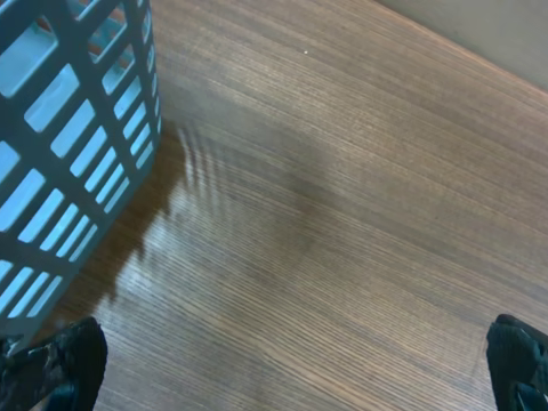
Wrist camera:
real distance the point at (45, 118) to the point at (107, 63) - 4 centimeters
closer to viewer the point at (45, 118) vs the point at (371, 201) - the point at (45, 118)
the point at (107, 63) distance from lens - 17 centimeters
viewer distance to the point at (268, 94) - 36 centimeters
distance between the point at (35, 152) and the point at (371, 201) - 25 centimeters
depth order the point at (356, 143) vs the point at (35, 152) - farther - the point at (356, 143)
distance from camera to the point at (99, 154) - 20 centimeters
Euclidean the point at (356, 143)–the point at (268, 94) - 10 centimeters
